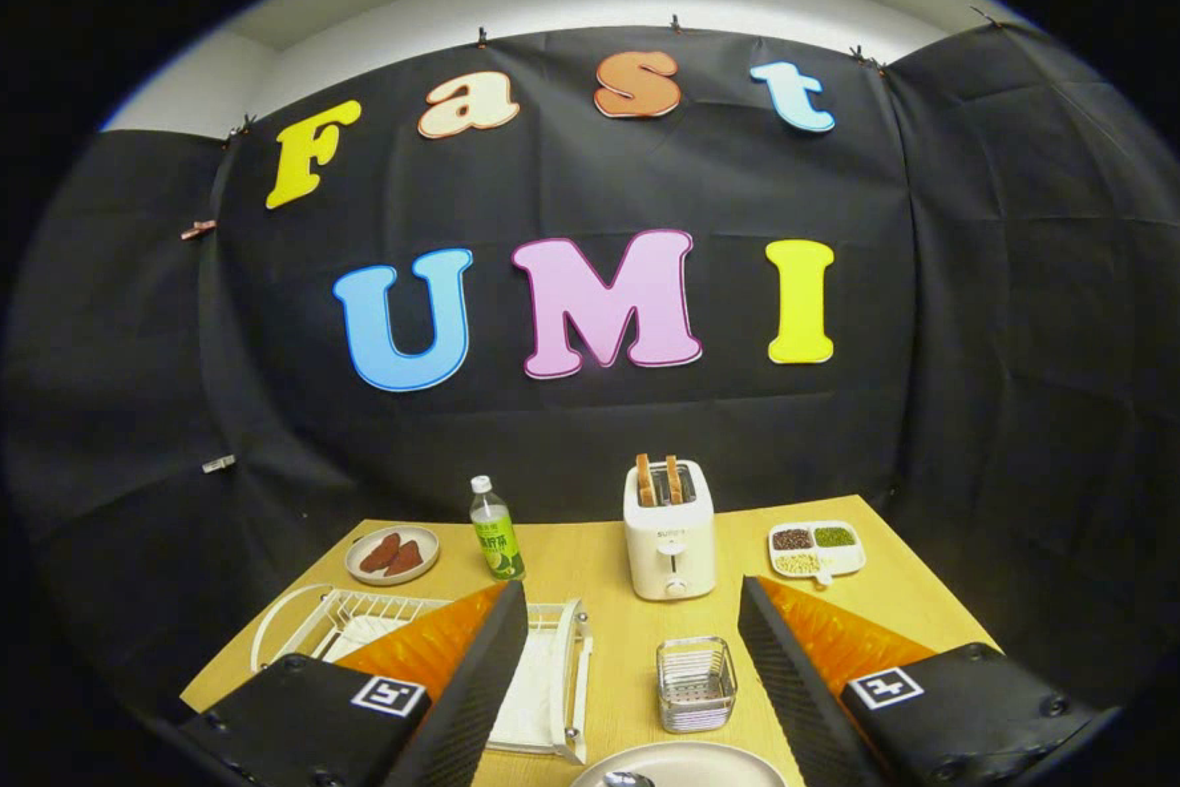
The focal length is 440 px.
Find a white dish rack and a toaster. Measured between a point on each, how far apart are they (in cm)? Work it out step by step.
White dish rack: at (355, 617), depth ≈ 50.3 cm
Toaster: at (669, 528), depth ≈ 54.3 cm
Difference across the image ≈ 51.7 cm
Depth difference = 54.3 - 50.3 = 4.0 cm
Straight-line distance = √(difference across the image² + depth difference²) = √(51.7² + 4.0²) = 51.9 cm
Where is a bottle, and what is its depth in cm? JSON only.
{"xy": [492, 521], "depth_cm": 61.0}
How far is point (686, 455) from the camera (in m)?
0.88
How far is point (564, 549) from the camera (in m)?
0.75
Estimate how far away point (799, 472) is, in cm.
92.1
